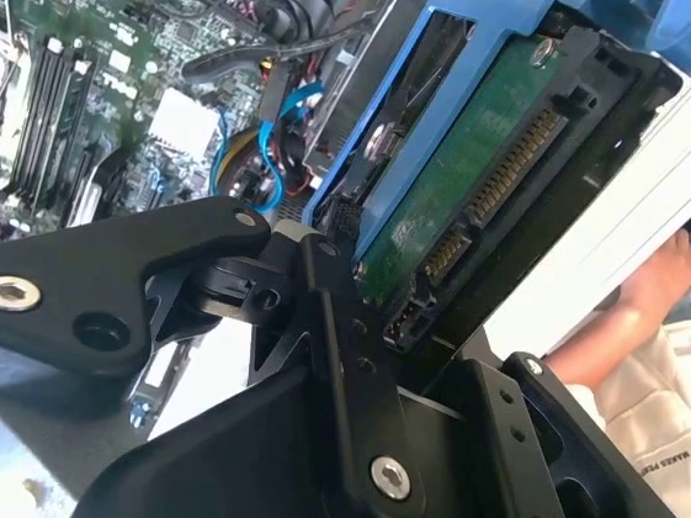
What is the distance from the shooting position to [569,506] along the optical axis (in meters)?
0.096

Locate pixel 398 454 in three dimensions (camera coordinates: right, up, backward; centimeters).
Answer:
(0.7, -2.7, -6.8)

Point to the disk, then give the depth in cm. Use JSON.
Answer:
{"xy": [468, 190], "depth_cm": 10.2}

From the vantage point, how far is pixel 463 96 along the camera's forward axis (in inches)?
4.54

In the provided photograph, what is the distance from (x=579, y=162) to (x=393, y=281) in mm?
47

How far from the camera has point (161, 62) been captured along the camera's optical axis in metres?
0.372

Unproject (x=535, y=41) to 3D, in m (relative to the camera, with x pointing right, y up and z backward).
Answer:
(0.039, 0.045, -0.099)

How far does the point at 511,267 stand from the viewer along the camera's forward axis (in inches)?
3.85

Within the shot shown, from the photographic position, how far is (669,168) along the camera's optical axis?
0.434 m

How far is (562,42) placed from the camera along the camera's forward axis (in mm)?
90

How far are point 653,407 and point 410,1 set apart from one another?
603mm

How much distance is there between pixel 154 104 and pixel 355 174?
0.283m

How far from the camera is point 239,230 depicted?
0.344ft

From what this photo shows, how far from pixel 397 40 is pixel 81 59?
0.823 feet

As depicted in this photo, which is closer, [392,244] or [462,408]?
[462,408]

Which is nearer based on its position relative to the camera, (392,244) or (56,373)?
(56,373)

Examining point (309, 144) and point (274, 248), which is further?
point (309, 144)

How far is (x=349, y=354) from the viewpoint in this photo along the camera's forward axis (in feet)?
0.270
